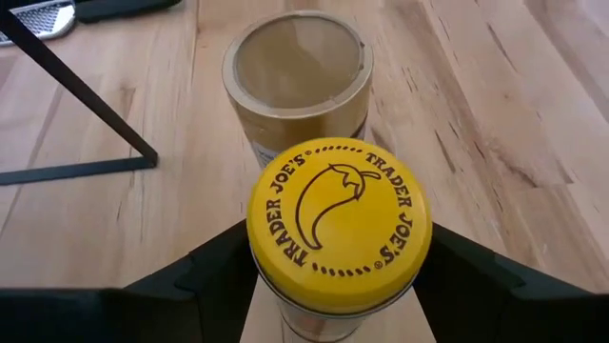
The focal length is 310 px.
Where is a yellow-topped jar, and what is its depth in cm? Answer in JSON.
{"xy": [338, 224], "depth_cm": 7.5}
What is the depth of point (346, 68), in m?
0.117
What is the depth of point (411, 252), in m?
0.072
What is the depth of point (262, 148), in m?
0.126
